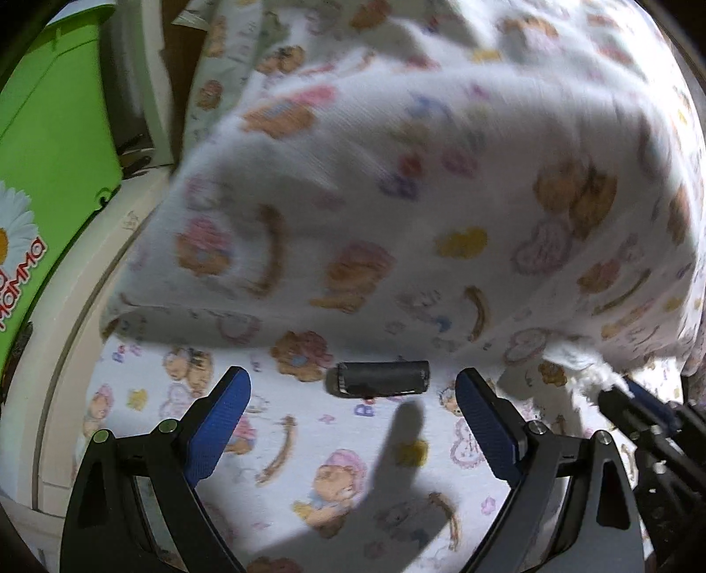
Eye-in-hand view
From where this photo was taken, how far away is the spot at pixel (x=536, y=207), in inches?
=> approximately 2.7 inches
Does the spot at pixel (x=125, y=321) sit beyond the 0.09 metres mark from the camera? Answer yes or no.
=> yes
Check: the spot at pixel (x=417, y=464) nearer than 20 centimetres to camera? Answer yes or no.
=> yes
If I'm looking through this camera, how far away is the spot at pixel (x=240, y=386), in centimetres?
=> approximately 10.3 centimetres
